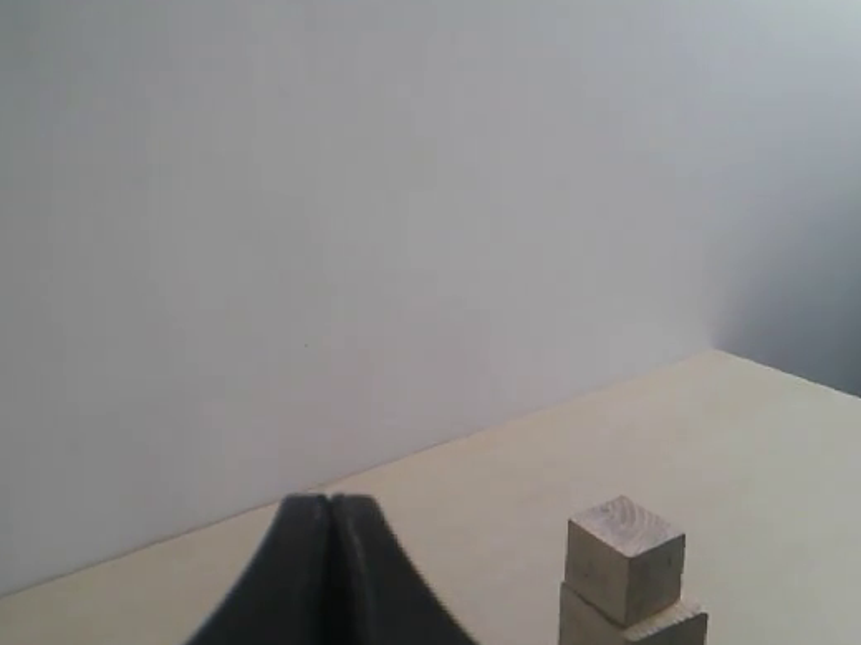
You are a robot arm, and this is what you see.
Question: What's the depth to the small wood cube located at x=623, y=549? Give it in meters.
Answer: Roughly 0.381m

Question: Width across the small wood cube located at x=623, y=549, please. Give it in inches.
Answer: Roughly 2.4in

